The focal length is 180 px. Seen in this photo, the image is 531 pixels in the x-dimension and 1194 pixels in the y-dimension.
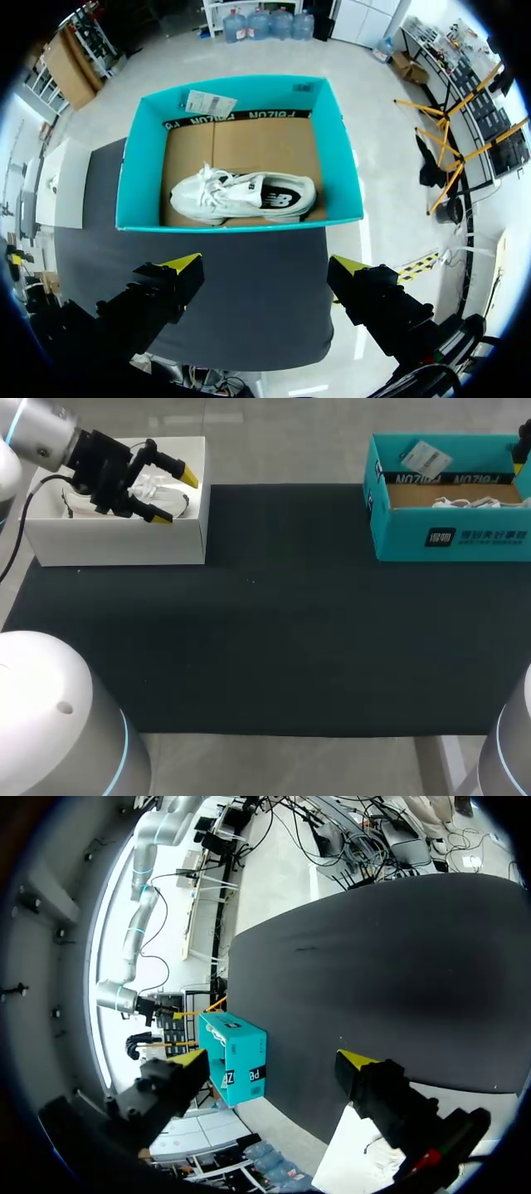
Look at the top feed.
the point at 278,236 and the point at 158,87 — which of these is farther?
the point at 158,87

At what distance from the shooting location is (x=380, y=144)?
51.20 inches

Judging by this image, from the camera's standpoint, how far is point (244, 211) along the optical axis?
29.0 cm

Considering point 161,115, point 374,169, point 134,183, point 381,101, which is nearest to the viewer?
point 134,183

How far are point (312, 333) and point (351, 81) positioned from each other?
2115 mm

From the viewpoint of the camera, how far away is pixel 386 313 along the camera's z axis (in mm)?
45

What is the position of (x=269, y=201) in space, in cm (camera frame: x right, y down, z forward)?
(0.4, 1.2, 33.7)

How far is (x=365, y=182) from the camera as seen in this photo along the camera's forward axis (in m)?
1.225

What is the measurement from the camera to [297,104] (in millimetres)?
374

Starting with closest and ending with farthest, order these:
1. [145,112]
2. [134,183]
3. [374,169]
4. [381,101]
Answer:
1. [134,183]
2. [145,112]
3. [374,169]
4. [381,101]

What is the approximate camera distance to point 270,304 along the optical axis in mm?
339

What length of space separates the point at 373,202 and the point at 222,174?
1264 millimetres

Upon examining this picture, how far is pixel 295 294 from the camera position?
345 millimetres

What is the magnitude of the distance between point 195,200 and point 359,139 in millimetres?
1447

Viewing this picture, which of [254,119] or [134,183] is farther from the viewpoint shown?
[254,119]

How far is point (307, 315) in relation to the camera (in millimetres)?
333

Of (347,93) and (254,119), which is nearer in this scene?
(254,119)

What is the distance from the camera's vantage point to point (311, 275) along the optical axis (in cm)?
35.5

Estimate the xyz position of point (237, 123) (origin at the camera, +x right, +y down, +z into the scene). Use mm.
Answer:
(-76, -185, 423)

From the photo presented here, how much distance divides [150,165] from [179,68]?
78.31 inches

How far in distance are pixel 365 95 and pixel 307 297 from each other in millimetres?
1932

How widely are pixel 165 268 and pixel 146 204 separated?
0.319m

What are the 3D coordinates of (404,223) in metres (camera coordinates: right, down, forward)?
(1.188, 0.240, 1.156)
